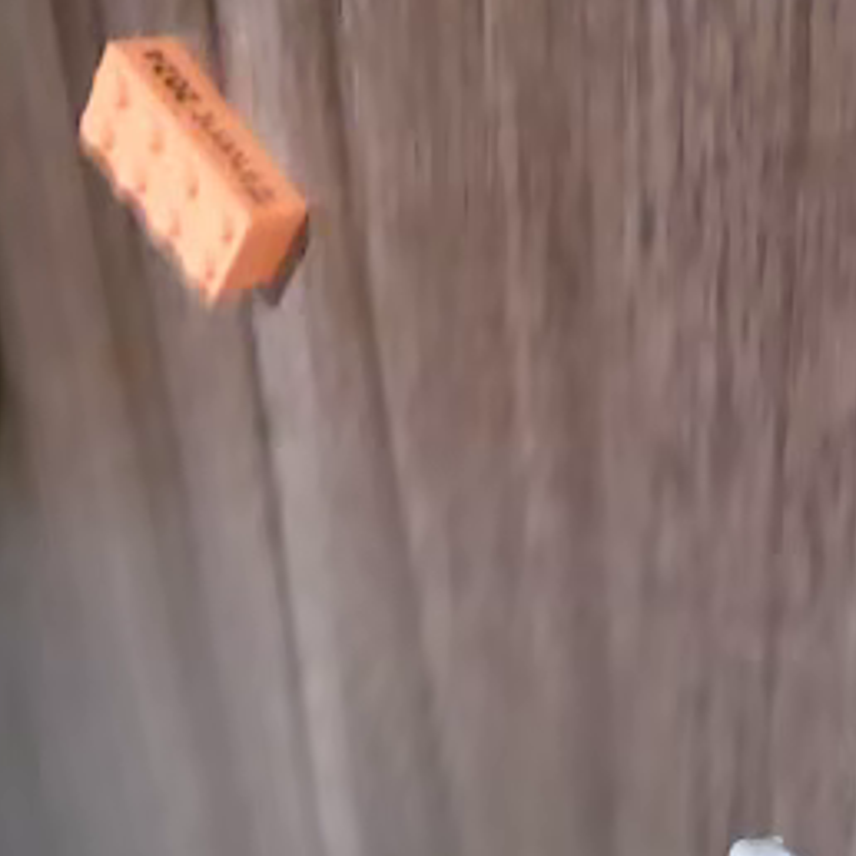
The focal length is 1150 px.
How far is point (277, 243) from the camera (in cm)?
17.4
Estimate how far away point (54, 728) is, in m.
0.296
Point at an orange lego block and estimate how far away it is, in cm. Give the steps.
Position in the image: (180, 154)
Opposite edges: (103, 58), (276, 277)
Size in the image = √((276 − 103)² + (277 − 58)²) = 279 px
Real size ≈ 4.0 cm
Distance from the camera = focal length × real size ÷ size in the image = 1150 × 4.0 ÷ 279 = 16.5 cm
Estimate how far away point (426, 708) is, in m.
0.194
